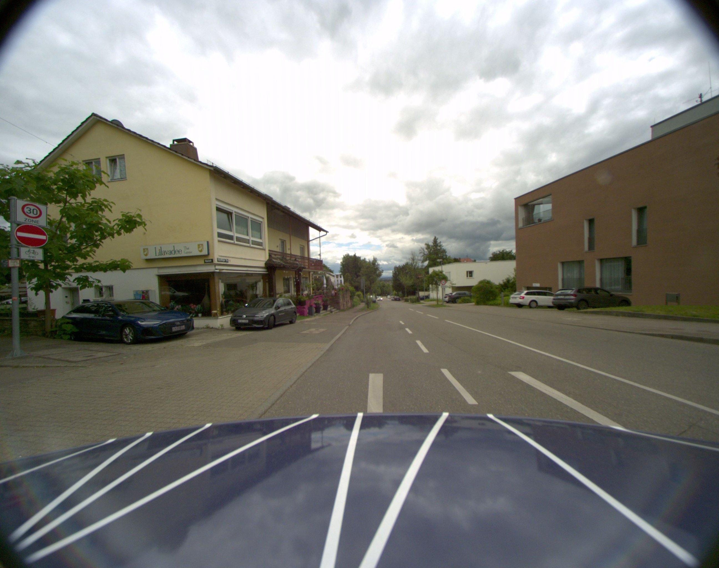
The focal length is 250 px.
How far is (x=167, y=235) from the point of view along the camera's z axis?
1152 centimetres

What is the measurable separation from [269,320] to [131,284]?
7.14 metres

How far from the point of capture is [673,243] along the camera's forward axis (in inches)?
599

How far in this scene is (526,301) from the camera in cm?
1992

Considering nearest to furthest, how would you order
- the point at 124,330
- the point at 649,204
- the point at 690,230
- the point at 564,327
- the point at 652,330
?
1. the point at 124,330
2. the point at 652,330
3. the point at 564,327
4. the point at 690,230
5. the point at 649,204

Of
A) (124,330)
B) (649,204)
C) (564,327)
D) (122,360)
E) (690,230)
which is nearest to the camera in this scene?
(122,360)

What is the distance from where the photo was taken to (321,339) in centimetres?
936

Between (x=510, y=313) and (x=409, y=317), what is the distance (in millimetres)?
7312

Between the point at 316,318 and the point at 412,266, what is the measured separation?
2661cm

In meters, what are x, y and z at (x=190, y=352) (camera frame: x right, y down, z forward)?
(-5.05, 1.93, 7.47)

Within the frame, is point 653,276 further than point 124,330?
Yes

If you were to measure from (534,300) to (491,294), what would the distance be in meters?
7.89

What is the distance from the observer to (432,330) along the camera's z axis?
10.5 metres

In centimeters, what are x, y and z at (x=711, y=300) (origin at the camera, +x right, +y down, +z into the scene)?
(1921, 74, 1384)

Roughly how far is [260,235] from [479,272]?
4527 cm

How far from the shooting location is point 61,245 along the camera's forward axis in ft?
29.0

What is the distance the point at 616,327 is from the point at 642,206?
12557 mm

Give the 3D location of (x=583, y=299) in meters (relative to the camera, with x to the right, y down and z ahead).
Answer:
(13.57, 0.78, 15.38)

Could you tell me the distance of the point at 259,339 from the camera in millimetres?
9635

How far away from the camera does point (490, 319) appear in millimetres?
14542

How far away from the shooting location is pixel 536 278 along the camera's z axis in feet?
82.3

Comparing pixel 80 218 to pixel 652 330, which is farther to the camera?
pixel 652 330

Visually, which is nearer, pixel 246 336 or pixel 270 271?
pixel 246 336
